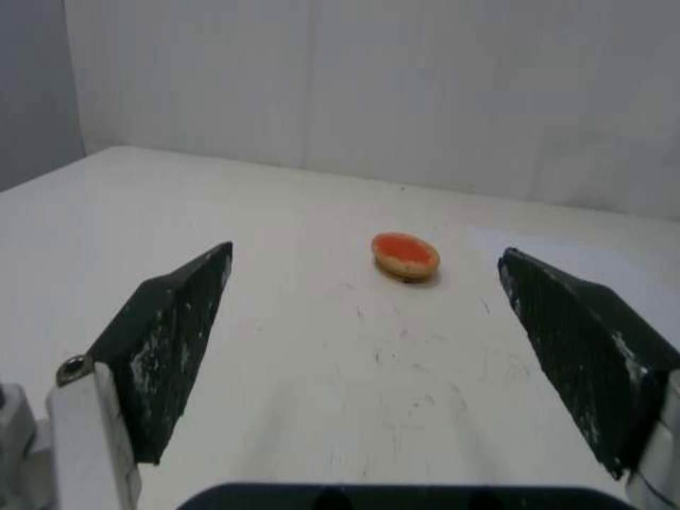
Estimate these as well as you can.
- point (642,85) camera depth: 56.7 cm.
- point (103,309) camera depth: 30.3 cm.
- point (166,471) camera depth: 20.0 cm.
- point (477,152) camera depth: 61.6 cm.
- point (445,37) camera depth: 55.8 cm.
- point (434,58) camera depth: 56.9 cm.
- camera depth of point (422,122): 60.3 cm.
